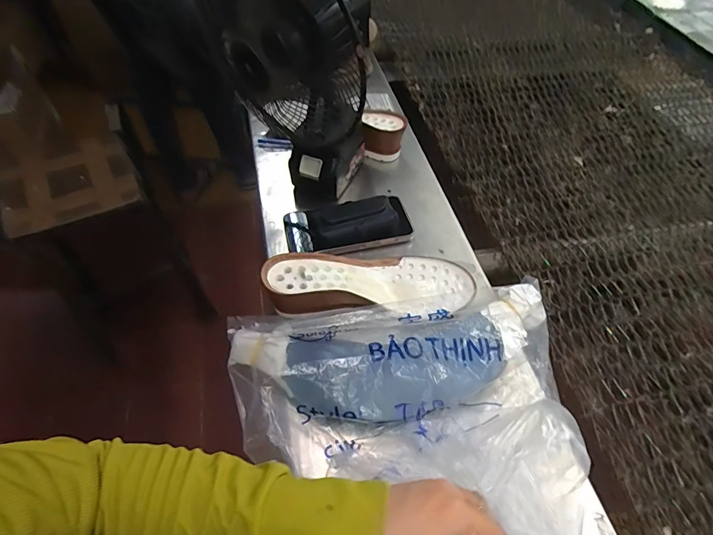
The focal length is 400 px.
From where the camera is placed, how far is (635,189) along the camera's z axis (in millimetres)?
652

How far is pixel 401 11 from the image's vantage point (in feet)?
3.50

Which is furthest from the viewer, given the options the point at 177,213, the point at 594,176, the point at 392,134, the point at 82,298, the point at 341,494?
the point at 177,213

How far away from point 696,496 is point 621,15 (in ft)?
3.84

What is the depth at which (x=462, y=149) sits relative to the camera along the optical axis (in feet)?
2.34

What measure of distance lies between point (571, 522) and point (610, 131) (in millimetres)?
711

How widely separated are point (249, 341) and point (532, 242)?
409mm

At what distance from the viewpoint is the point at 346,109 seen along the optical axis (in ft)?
1.70

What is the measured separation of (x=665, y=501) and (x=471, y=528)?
0.26 m

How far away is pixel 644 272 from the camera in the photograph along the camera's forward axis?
548mm

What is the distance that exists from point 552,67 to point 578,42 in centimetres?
15.3

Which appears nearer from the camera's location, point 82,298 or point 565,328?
point 565,328

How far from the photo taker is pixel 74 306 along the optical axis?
4.733 ft

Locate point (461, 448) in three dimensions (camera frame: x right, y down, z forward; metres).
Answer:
(0.082, 0.142, 0.308)

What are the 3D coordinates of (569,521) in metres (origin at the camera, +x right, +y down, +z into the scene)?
(0.165, 0.197, 0.300)

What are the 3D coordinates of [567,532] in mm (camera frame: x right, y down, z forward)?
(163, 204, 298)

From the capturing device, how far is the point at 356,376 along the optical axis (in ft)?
1.18

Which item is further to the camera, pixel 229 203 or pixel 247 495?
pixel 229 203

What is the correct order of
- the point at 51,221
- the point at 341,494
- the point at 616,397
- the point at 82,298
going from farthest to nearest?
the point at 82,298 → the point at 51,221 → the point at 616,397 → the point at 341,494

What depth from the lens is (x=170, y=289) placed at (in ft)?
4.47

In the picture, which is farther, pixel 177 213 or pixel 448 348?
pixel 177 213

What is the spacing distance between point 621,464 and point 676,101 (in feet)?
2.56

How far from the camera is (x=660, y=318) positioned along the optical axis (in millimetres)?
506
